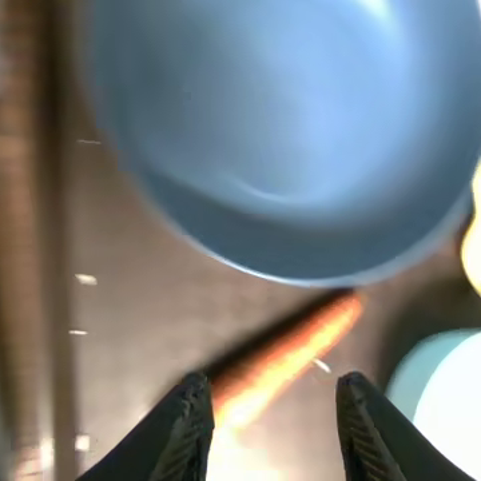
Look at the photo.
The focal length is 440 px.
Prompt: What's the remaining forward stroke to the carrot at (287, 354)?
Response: 0.101 m.

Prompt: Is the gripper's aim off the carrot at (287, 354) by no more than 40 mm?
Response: No.

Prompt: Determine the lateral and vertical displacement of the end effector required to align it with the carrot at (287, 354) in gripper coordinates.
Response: Right: 0.009 m and down: 0.076 m.

